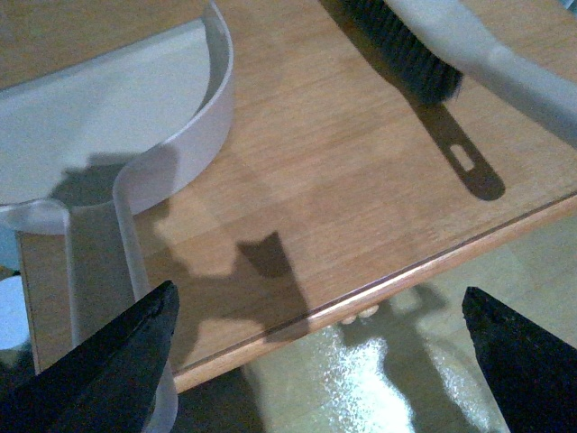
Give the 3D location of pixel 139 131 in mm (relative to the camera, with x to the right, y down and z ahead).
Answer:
(-111, -67, 267)

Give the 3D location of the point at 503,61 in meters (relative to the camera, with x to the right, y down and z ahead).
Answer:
(0.121, -0.089, 0.200)

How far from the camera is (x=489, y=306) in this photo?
0.297 ft

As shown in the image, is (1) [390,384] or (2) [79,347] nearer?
(2) [79,347]

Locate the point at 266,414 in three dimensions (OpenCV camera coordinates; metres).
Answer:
(-0.040, 0.359, 0.665)

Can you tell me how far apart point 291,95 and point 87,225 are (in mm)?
174

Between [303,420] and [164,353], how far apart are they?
0.663 metres

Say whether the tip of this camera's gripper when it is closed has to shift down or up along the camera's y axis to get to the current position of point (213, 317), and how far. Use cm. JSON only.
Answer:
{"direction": "down", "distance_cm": 3.8}

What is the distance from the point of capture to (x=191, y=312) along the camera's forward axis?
8.75 inches

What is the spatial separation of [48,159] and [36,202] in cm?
9.9

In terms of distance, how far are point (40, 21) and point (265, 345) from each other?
331 millimetres

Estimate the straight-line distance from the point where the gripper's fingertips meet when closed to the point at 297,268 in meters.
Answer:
0.130

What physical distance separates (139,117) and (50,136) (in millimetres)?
67

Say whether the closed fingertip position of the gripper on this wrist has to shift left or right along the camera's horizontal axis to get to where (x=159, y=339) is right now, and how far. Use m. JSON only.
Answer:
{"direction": "left", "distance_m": 0.041}

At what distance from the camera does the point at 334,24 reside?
30.0cm

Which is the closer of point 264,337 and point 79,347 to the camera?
point 79,347

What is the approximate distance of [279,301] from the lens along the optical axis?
22.5cm

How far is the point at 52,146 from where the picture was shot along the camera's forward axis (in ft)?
0.865

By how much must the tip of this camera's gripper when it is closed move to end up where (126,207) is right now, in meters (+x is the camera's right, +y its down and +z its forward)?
(-0.089, -0.029, 0.075)

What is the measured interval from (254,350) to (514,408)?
0.524ft

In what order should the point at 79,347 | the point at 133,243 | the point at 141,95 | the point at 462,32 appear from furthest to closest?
the point at 141,95 → the point at 462,32 → the point at 133,243 → the point at 79,347

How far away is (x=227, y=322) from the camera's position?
22.0cm

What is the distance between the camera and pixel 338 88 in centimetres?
27.8

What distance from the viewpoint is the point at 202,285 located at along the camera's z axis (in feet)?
0.748

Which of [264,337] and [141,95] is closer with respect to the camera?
[264,337]

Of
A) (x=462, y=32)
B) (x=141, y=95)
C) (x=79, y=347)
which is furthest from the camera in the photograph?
(x=141, y=95)

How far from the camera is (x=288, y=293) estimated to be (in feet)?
0.741
